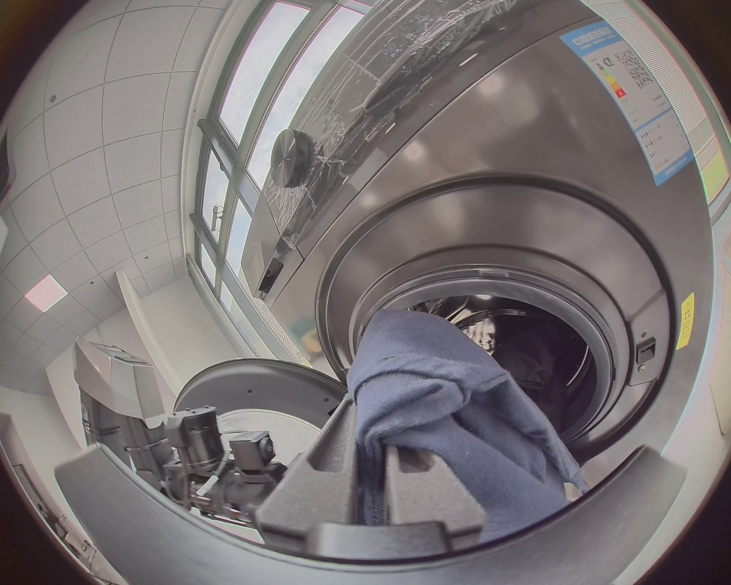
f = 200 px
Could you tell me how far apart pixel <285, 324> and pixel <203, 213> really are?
3117 millimetres
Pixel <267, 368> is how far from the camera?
288 millimetres
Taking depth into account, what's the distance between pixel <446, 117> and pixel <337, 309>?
232 millimetres
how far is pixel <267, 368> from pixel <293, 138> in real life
314 millimetres
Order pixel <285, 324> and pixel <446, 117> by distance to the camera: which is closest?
Pixel <446, 117>
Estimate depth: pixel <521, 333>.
326 millimetres
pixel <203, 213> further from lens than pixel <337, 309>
Yes
